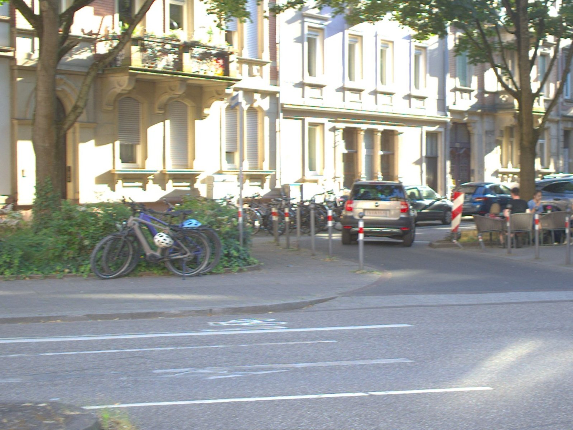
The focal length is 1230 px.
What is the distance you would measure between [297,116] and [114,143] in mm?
8988

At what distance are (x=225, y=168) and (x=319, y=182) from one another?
4.74 meters

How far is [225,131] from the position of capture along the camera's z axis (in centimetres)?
3883

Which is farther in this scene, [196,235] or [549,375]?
[196,235]

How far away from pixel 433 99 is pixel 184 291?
33.6 m

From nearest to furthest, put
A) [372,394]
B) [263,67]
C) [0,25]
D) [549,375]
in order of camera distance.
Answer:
[372,394] < [549,375] < [0,25] < [263,67]

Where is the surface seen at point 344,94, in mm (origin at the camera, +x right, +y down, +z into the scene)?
(2091, -4351, 44415)

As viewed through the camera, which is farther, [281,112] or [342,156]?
[342,156]

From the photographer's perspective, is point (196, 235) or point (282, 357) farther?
point (196, 235)

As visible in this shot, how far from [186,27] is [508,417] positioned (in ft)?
105

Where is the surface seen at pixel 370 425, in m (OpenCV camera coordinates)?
(0.52, 1.30, 7.63)

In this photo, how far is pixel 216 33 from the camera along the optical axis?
120 ft

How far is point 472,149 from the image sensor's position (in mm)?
53229

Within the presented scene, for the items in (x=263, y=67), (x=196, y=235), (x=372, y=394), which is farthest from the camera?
(x=263, y=67)

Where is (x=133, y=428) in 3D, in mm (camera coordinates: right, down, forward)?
(-921, 1273, 7394)

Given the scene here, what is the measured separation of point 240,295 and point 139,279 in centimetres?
244

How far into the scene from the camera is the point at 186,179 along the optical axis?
122ft

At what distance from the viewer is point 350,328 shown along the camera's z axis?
13636 mm

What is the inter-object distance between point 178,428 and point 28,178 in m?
25.4

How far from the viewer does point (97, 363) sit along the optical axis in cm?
1071

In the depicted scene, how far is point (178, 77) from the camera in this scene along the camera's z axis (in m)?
35.7

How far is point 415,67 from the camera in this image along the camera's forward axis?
48627 millimetres

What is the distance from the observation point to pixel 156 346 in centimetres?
1185
